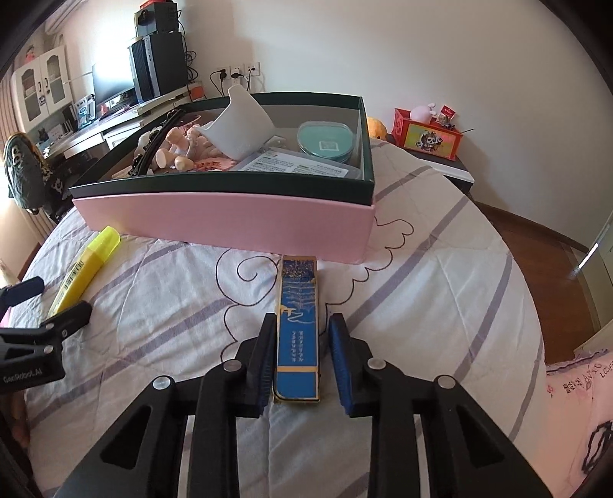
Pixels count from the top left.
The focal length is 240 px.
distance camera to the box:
0.135m
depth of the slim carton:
0.107m
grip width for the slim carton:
0.019m
